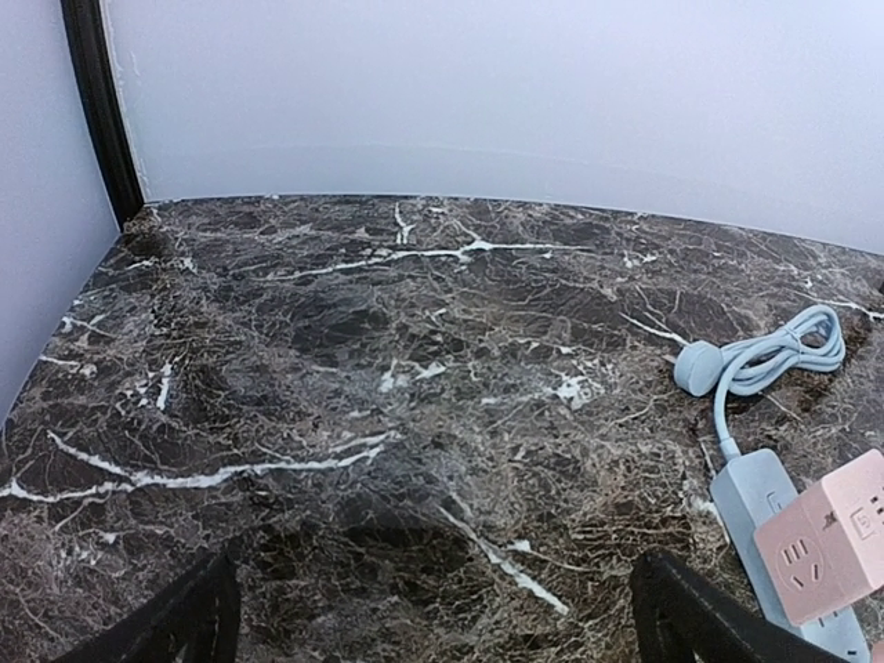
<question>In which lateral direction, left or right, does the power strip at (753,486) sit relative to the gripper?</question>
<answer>Right.</answer>
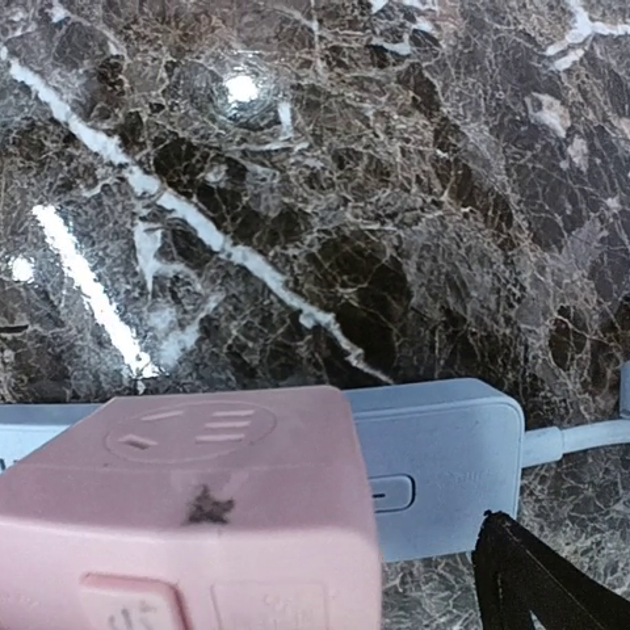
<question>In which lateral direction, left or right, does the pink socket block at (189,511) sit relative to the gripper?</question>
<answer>Left.</answer>
